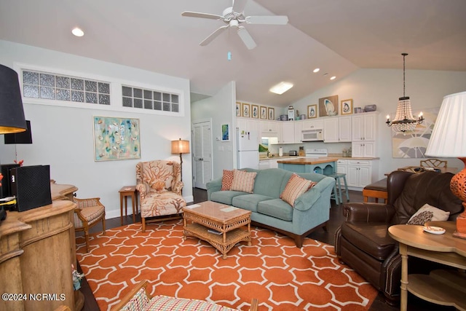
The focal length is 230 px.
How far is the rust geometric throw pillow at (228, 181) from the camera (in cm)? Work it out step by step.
Edge pixels: (228, 169), (225, 190)
True span ~ 39.8 cm
Span in the image = sqrt((228 - 225)**2 + (190 - 169)**2) = 21 px
Depth = focal length * true span / span in the image = 230 * 39.8 / 21 = 435.9 cm
